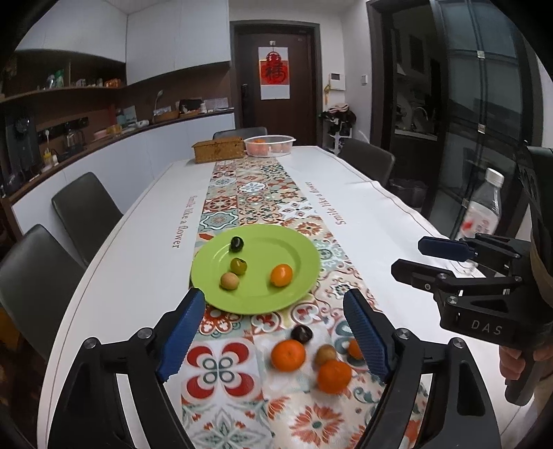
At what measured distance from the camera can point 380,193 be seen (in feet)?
2.047

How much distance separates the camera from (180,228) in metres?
0.496

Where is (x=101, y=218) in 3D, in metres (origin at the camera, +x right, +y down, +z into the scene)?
(-0.890, -0.085, 0.825)

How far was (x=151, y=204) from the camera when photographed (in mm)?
631

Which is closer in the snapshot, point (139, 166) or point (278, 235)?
point (278, 235)

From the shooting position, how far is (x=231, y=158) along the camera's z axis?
3.342 ft

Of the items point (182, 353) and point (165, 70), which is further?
point (165, 70)

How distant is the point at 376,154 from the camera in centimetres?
72.5

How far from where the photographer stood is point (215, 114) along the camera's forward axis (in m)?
1.688

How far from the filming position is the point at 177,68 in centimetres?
131.5

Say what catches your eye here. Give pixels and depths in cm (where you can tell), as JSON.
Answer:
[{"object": "dark plum-like fruit", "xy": [301, 333], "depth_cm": 24.0}, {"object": "clear plastic water bottle", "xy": [482, 208]}, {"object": "long white tabletop", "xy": [362, 203], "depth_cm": 56.4}, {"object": "tan fruit", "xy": [326, 353], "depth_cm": 21.2}, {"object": "round lime-green plate", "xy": [297, 257], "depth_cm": 37.6}]

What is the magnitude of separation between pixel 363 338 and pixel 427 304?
29.1 cm

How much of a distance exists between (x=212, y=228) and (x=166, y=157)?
5.648ft

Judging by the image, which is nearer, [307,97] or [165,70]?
[165,70]

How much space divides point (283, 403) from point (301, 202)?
48.3 cm

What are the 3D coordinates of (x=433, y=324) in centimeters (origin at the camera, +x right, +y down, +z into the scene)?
(24.7, 13.9, 23.9)

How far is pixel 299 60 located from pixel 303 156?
1.824m

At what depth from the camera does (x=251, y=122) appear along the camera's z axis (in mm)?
2186
